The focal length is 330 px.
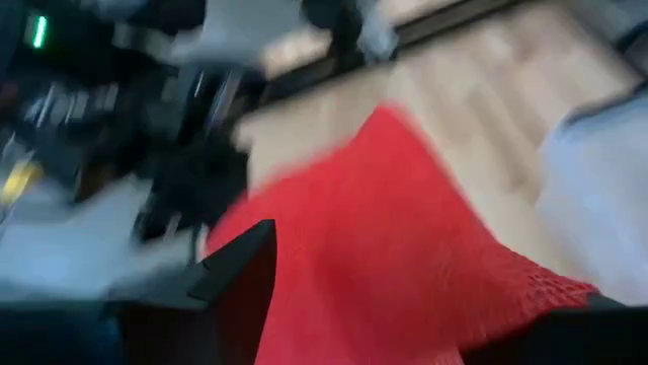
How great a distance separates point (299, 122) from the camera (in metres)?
0.63

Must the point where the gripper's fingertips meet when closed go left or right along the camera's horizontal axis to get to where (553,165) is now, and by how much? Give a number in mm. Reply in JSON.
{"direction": "right", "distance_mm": 209}

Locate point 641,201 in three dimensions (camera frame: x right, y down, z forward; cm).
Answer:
(26.1, 1.7, 26.8)

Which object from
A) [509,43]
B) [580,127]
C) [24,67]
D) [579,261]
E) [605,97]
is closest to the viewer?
[24,67]

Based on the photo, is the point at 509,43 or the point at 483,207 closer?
the point at 483,207

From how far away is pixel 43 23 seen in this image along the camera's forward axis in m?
0.20

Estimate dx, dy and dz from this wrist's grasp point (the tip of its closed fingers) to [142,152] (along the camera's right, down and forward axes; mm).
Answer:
(-135, -38, 118)

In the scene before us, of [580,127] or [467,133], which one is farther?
[467,133]

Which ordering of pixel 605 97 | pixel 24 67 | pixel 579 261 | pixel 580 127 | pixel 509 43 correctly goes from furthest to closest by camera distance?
pixel 509 43, pixel 605 97, pixel 579 261, pixel 580 127, pixel 24 67

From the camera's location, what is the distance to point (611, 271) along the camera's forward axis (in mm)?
371

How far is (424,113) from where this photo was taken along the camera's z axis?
548 millimetres

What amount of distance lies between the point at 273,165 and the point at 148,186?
1.197ft

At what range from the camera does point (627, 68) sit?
1.547 feet

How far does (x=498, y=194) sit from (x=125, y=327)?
49.6cm

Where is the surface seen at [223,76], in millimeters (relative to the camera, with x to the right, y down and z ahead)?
(-70, -73, 232)

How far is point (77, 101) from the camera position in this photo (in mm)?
213

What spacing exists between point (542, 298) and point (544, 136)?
0.50 m

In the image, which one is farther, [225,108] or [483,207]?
[483,207]

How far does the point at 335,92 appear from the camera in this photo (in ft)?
2.07

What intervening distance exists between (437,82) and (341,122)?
0.18 metres

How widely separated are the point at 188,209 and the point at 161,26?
5.40 inches

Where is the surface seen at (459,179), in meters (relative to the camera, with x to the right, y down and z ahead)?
(0.200, 0.000, 0.481)

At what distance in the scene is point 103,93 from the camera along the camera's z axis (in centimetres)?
22.4

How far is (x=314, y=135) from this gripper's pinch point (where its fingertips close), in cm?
50.4

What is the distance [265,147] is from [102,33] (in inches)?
16.04

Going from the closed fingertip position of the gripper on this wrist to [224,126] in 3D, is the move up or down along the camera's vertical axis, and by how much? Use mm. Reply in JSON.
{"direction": "up", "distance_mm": 58}

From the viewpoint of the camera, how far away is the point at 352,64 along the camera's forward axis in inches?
24.77
